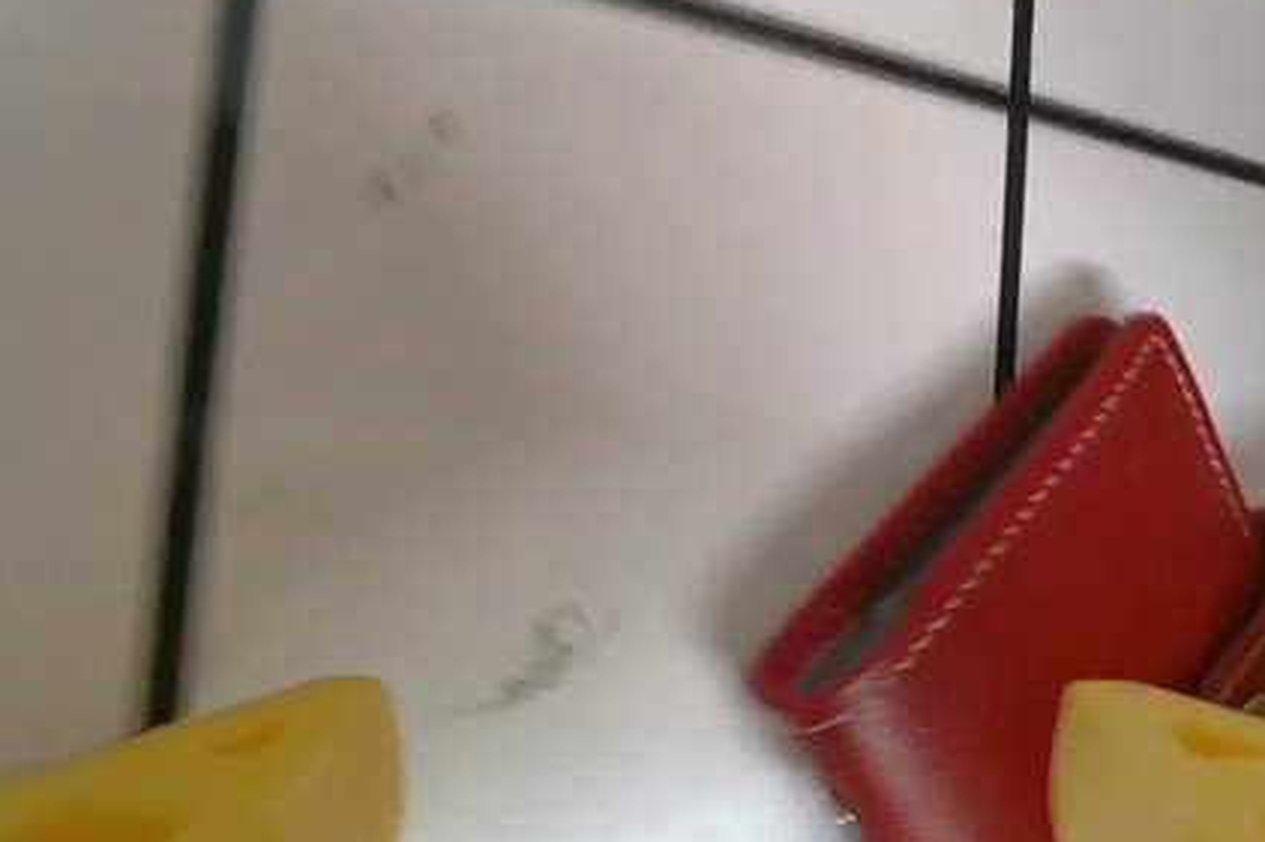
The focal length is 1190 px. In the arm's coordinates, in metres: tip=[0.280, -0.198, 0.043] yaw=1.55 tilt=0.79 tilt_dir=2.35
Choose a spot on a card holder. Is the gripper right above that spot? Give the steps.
Card holder: at (1047, 582)
Where the gripper would land: (546, 662)
Gap right in the picture: about 0.056 m
Gap up in the picture: about 0.005 m
Picture right, in the arm's axes = (cos(yaw), sin(yaw)) = (cos(1.55), sin(1.55)) = (0.021, 1.000)
Picture up, in the arm's axes = (-sin(yaw), cos(yaw)) = (-1.000, 0.021)
Move = gap right * picture right + gap up * picture up = 0.056 * (0.021, 1.000) + 0.005 * (-1.000, 0.021) = (-0.004, 0.056) m
Goal = tip + move = (0.280, -0.198) + (-0.004, 0.056) = (0.276, -0.142) m
Distance to move = sqrt((-0.004)^2 + 0.056^2) = 0.056 m
Lined up (within 0.02 m)? 0.056 >= 0.02, so no
